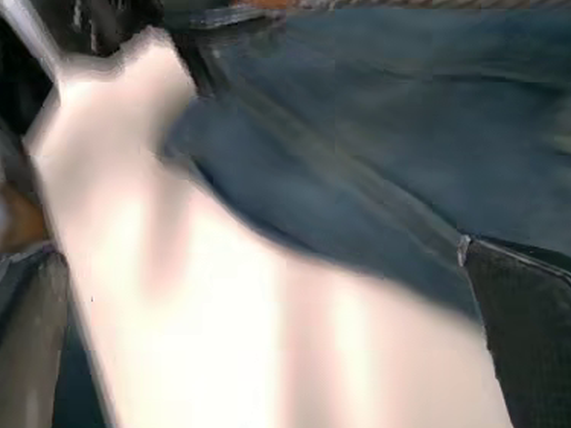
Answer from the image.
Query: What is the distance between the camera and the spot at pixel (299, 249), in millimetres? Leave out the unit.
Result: 260
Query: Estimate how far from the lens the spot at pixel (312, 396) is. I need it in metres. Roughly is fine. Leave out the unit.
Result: 0.22
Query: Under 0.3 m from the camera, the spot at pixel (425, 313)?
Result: Yes.
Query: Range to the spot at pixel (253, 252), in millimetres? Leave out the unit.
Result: 278
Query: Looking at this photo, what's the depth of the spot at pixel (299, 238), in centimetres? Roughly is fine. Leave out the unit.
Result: 26
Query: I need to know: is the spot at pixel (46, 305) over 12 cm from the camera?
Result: No.
